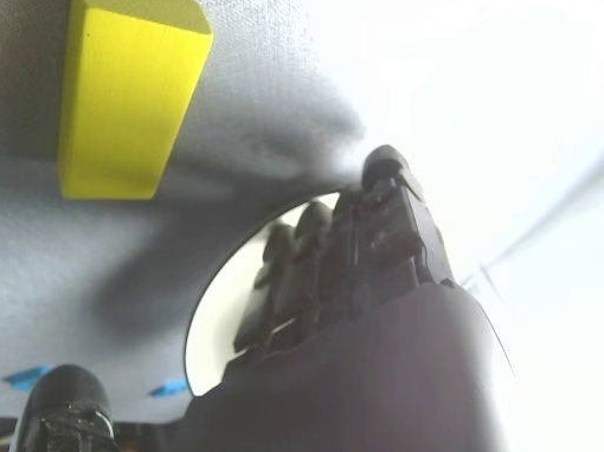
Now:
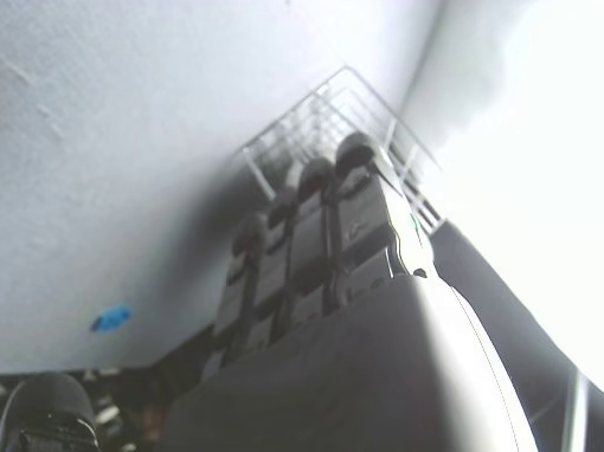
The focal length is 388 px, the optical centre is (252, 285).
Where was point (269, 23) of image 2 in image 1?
[439, 226]
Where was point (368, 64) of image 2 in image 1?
[491, 251]
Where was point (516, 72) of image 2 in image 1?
out of view
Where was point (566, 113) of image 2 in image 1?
out of view
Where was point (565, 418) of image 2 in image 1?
out of view
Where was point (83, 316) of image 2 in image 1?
[156, 388]
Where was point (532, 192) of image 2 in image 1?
out of view
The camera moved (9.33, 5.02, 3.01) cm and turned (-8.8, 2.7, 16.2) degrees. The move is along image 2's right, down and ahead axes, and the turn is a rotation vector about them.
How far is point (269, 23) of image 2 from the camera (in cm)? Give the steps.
Match in image 1: (439, 226)
Lens distortion: small
Corrected for the turn = (439, 226) rotated by (8.8, -2.7, -16.2) degrees = (392, 116)
Disparity in x = 392 - 269 = 123 px
Pixels from centre = 392 - 252 = 140 px
Depth = (focal length * move right - pixels from centre * move ahead) / disparity = (388 * 9.33 - 140 * 3.01) / 123 = (3620.04 - 421.4) / 123 = 3198.64 / 123 = 26.0 cm
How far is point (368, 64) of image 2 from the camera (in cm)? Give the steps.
Match in image 1: (491, 251)
Lens distortion: small
Corrected for the turn = (491, 251) rotated by (8.8, -2.7, -16.2) degrees = (448, 128)
Disparity in x = 448 - 368 = 80 px
Pixels from centre = 448 - 252 = 196 px
Depth = (focal length * move right - pixels from centre * move ahead) / disparity = (388 * 9.33 - 196 * 3.01) / 80 = (3620.04 - 589.96) / 80 = 3030.08 / 80 = 37.9 cm
